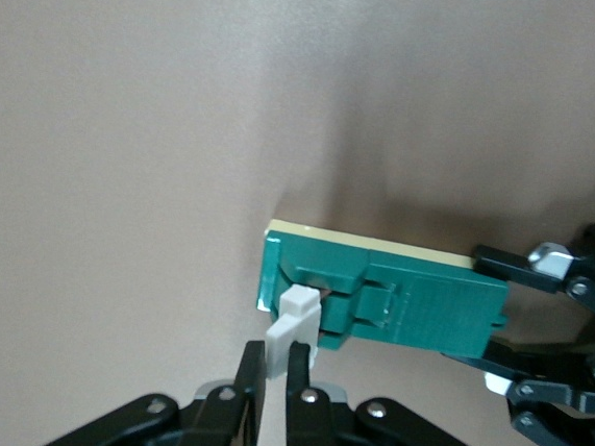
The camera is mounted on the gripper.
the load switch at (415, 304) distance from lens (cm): 19.0
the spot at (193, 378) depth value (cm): 25.8
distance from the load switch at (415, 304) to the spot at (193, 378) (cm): 15.4
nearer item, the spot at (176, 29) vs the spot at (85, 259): spot at (176, 29)
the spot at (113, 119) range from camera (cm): 20.4
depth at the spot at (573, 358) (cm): 21.4
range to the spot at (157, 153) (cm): 20.8
